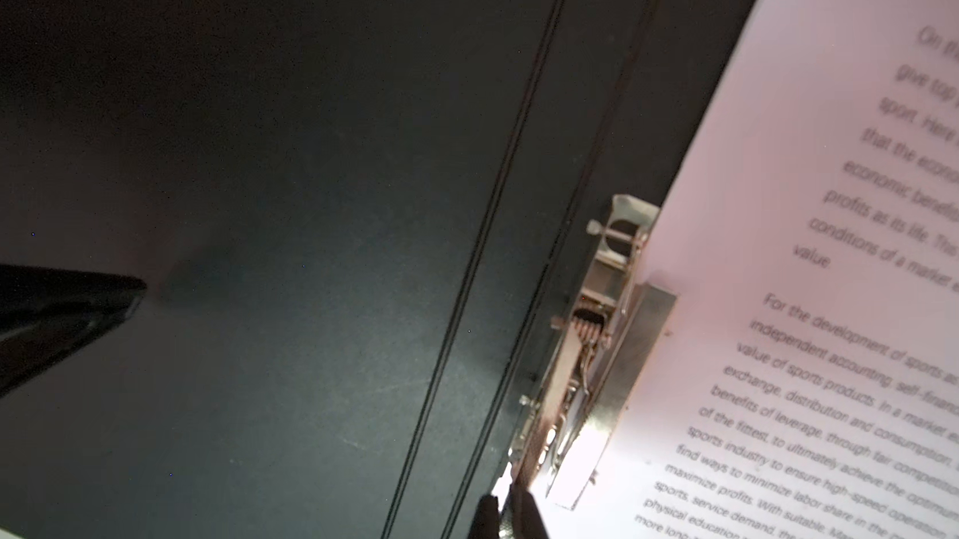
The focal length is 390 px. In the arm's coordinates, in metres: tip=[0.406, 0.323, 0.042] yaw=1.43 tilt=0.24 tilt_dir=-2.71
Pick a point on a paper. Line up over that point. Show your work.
Paper: pixel (834, 486)
Where the gripper would land: (509, 444)
Offset right in the image ≈ 0.095 m
Offset up in the image ≈ -0.006 m
Image right, in the arm's axes = (cos(yaw), sin(yaw)) = (cos(1.43), sin(1.43)) = (0.140, 0.990)
Image up, in the arm's axes = (-sin(yaw), cos(yaw)) = (-0.990, 0.140)
Move = offset right × image right + offset up × image up = 0.095 × (0.140, 0.990) + (-0.006) × (-0.990, 0.140) = (0.019, 0.093) m
New position = tip + move = (0.406, 0.323) + (0.019, 0.093) = (0.425, 0.416) m
Distance to move = √(0.019² + 0.093²) = 0.095 m
Already lined up (within 0.02 m)? 0.095 ≥ 0.02, so no
